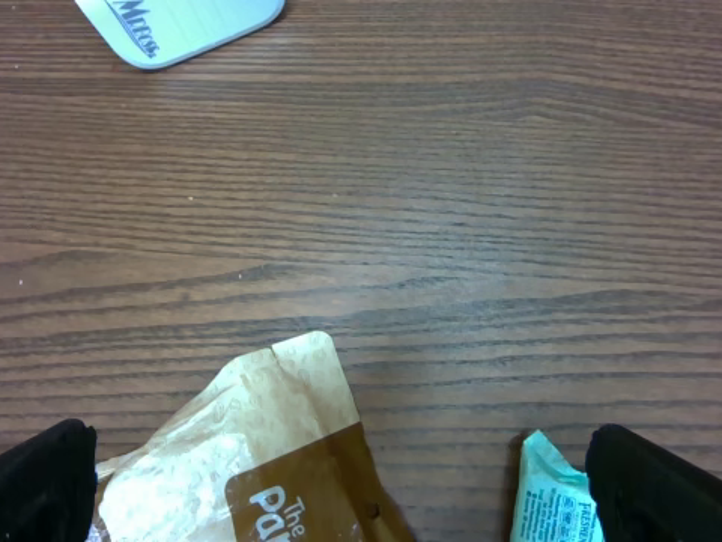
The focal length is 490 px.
Operator: Estimate the camera's range to the teal packet at x=549, y=497. Roughly is fine. Don't use digits.
Robot: Eighteen centimetres
Operator: Could you work out the distance between the teal packet at x=549, y=497 and the brown bag at x=268, y=450? Roughly is fine. Don't use digits.
Robot: Eleven centimetres
Operator: Which is farther away in this picture, the spot at x=235, y=440 or the spot at x=125, y=246?
Robot: The spot at x=125, y=246
Operator: Camera distance of the spot at x=689, y=517? Roughly is fine. Don't use digits.
Robot: Seven centimetres
Operator: Straight-line distance, the spot at x=689, y=517 to the spot at x=656, y=194? Roughly is fine. Don't use digits.
Robot: Twenty centimetres
Operator: Tell me the distance from the viewpoint to the spot at x=656, y=194. Roughly is fine. Don't use digits.
Robot: Twenty-three centimetres
Operator: Please identify which of the brown bag at x=268, y=450 and the spot at x=65, y=253 is nearest the camera.
Robot: The brown bag at x=268, y=450
